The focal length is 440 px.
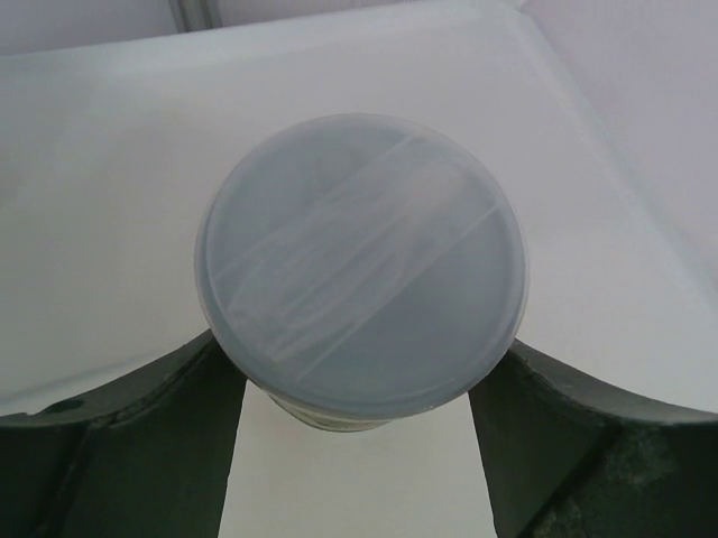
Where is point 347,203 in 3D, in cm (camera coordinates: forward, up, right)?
(9.6, 1.4, -0.3)

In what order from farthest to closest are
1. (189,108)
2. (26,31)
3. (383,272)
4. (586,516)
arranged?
(26,31)
(189,108)
(383,272)
(586,516)

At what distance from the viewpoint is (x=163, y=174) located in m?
0.20

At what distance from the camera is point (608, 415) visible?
2.53 inches

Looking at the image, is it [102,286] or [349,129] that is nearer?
[349,129]

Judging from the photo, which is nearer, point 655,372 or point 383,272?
point 383,272

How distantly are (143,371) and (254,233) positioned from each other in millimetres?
39

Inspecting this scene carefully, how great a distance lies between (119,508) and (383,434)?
4.04 inches

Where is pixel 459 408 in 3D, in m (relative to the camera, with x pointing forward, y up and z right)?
(0.164, -0.052, 0.037)

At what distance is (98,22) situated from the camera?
371 mm

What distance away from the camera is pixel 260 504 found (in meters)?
0.14

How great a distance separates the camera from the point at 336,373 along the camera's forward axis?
0.275ft

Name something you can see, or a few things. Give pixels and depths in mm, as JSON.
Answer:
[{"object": "small lidded can", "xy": [360, 279], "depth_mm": 90}]

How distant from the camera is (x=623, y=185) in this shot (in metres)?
0.22

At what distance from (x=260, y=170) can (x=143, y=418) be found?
0.180ft

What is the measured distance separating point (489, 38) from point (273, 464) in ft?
0.81

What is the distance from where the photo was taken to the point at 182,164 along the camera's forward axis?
0.20m

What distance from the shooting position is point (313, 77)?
8.90 inches
